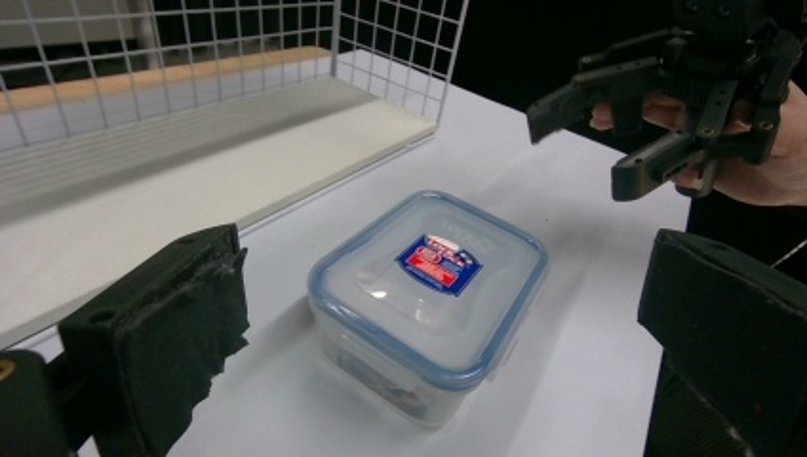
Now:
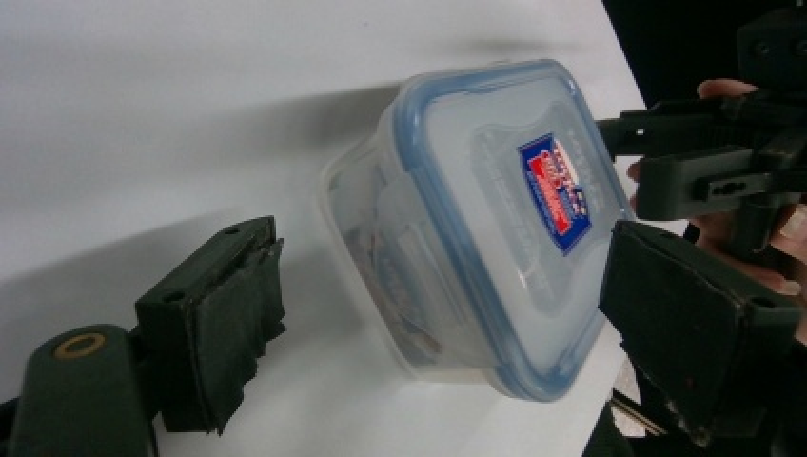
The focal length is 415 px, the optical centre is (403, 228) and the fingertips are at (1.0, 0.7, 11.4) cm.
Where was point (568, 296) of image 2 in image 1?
[471, 316]
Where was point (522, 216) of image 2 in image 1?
[410, 292]
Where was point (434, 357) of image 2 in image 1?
[420, 402]
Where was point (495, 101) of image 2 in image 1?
[373, 244]
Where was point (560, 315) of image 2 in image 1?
[466, 329]
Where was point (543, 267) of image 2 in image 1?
[439, 312]
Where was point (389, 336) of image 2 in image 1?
[395, 408]
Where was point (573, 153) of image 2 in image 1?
[450, 233]
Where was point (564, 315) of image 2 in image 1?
[470, 327]
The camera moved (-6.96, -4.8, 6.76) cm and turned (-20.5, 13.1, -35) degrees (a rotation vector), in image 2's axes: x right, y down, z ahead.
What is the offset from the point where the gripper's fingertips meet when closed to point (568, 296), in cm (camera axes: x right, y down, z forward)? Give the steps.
Same point in image 1: (471, 316)
Lens distortion: small
Corrected for the turn = (471, 316) rotated by (20.5, -13.1, 35) degrees = (363, 168)
Parallax in x = 363 − 568 = -205 px
Pixels from centre = 363 − 403 = -40 px
Depth = (focal length × move right − pixels from centre × move ahead) ÷ parallax = (415 × (-6.96) − (-40) × 6.76) ÷ (-205) = (-2888.4 − (-270.4)) ÷ (-205) = -2618 ÷ (-205) = 12.8 cm
Right of the camera = (x − centre x) × depth ÷ focal length = (568 − 403) × 12.8 ÷ 415 = 5.1 cm
Down from the camera = (y − centre y) × depth ÷ focal length = (296 − 228) × 12.8 ÷ 415 = 2.1 cm
Offset = (right, down, depth) − fingertips = (5.1, 2.1, 12.8) − (1.0, 0.7, 11.4) = (4.1, 1.4, 1.4) cm
Between the fingers? maybe
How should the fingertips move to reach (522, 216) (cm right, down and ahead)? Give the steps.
Same point in image 1: (410, 292)
Lens distortion: small
Corrected for the turn = (410, 292) rotated by (20.5, -13.1, 35) degrees = (324, 113)
Parallax in x = 324 − 522 = -198 px
Pixels from centre = 324 − 403 = -79 px
Depth = (focal length × move right − pixels from centre × move ahead) ÷ parallax = (415 × (-6.96) − (-79) × 6.76) ÷ (-198) = (-2888.4 − (-534.04)) ÷ (-198) = -2354.36 ÷ (-198) = 11.9 cm
Right of the camera = (x − centre x) × depth ÷ focal length = (522 − 403) × 11.9 ÷ 415 = 3.4 cm
Down from the camera = (y − centre y) × depth ÷ focal length = (216 − 228) × 11.9 ÷ 415 = -0.3 cm
Offset = (right, down, depth) − fingertips = (3.4, -0.3, 11.9) − (1.0, 0.7, 11.4) = (2.4, -1.0, 0.5) cm
Between the fingers? maybe
